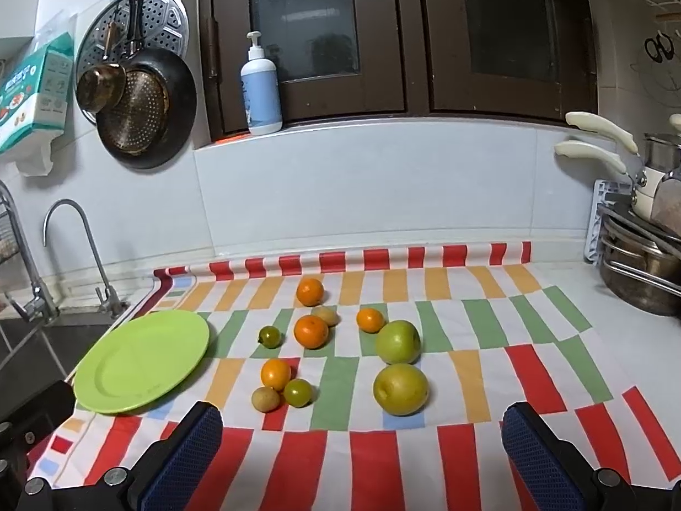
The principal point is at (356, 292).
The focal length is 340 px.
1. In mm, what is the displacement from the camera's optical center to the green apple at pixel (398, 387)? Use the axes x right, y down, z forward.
(32, 74, 291)
